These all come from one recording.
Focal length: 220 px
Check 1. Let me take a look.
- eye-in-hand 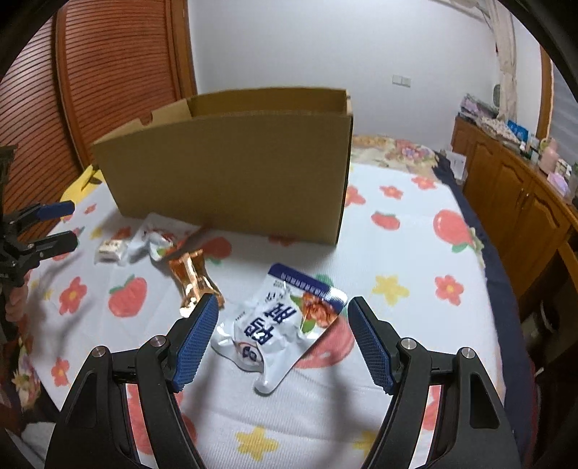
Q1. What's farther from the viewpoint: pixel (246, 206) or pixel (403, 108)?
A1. pixel (403, 108)

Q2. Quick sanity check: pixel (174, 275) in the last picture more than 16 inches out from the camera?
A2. no

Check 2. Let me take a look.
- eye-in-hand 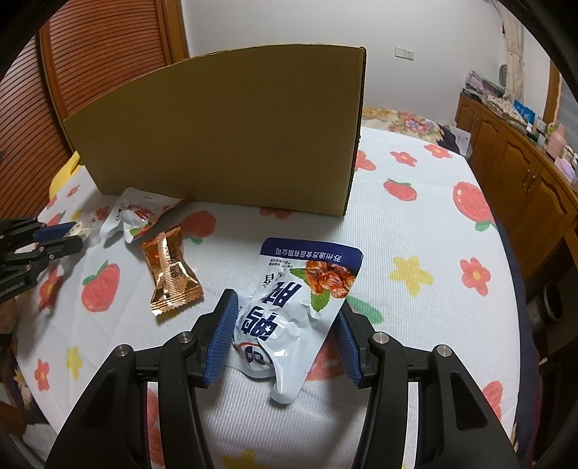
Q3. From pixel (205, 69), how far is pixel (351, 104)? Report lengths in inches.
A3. Best guess: 3.3 inches.

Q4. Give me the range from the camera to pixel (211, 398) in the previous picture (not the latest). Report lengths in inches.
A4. 4.5 inches or so.

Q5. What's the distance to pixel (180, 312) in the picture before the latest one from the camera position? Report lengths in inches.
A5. Pixel (180, 312) in the picture before the latest one sits about 6.3 inches away.

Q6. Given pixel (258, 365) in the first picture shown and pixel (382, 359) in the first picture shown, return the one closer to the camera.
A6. It looks like pixel (382, 359) in the first picture shown is nearer.

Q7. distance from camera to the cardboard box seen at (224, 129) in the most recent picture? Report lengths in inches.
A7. Estimated at 5.0 inches.

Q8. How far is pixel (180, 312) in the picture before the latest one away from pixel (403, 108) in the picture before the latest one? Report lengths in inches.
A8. I get 85.5 inches.

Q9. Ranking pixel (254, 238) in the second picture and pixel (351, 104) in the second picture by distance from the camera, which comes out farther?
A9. Pixel (254, 238) in the second picture, by depth.

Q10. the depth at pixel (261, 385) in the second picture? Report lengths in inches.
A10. I'd say 3.8 inches.

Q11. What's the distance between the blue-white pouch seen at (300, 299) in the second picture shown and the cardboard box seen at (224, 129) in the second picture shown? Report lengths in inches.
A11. About 4.4 inches.

